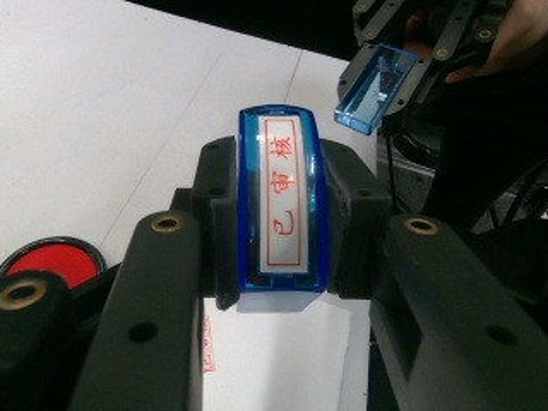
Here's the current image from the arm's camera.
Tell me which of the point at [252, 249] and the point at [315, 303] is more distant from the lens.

My answer is the point at [315, 303].

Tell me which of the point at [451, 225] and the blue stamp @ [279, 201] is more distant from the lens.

My answer is the point at [451, 225].

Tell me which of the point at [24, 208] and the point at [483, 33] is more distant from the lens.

My answer is the point at [24, 208].

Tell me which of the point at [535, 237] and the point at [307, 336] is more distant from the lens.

My answer is the point at [535, 237].

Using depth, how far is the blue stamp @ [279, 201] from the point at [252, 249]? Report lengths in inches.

About 0.6 inches apart.

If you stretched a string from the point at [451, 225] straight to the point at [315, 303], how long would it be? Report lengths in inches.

Somewhere around 10.8 inches.

